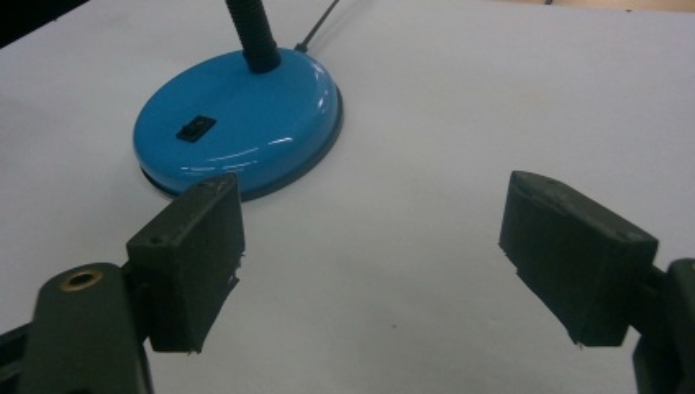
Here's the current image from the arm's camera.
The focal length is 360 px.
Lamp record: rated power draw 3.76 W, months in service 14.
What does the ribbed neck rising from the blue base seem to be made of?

It seems to be made of black plastic or rubber, possibly over a flexible metal core.

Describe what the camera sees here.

A round, glossy blue base with a black ribbed neck, like that of a desk lamp, stands on a plain white surface. Two dark gripper fingers reach in from the left and right, with an empty gap between them.

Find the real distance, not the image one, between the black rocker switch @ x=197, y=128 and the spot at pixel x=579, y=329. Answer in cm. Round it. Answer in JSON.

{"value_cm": 21}

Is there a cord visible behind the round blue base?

Yes, a thin cord runs out from the back of the blue base.

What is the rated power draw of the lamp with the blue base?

The lamp's rated power draw is 3.76 W.

